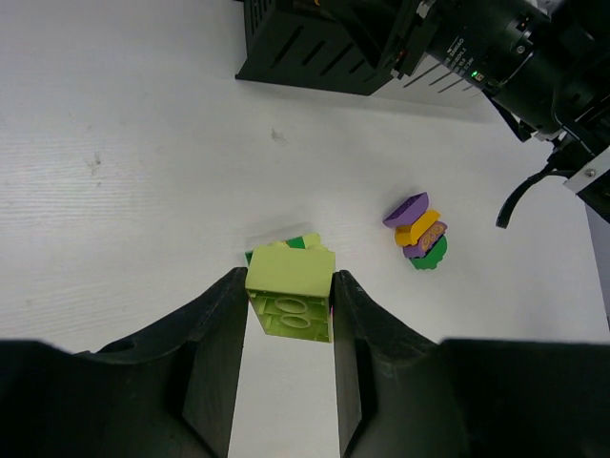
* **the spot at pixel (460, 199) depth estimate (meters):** 0.559
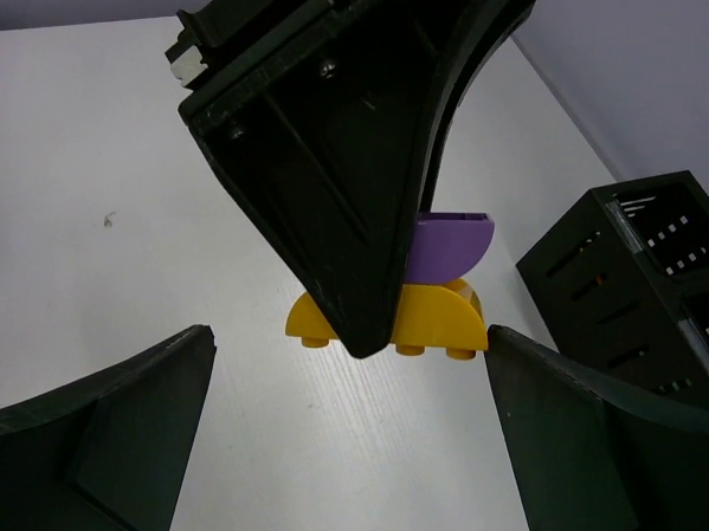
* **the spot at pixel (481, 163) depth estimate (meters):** 0.540
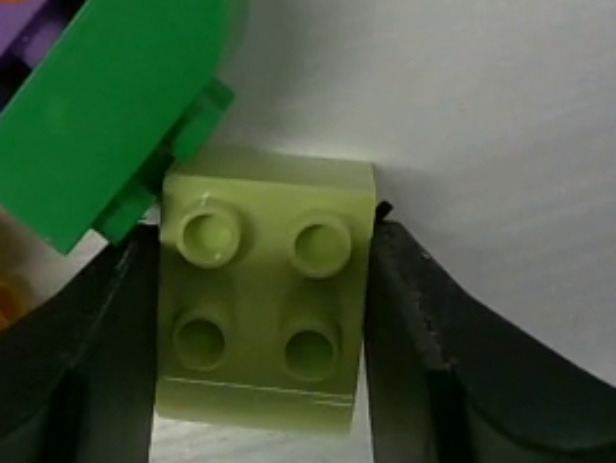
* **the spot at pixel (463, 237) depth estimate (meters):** 0.153
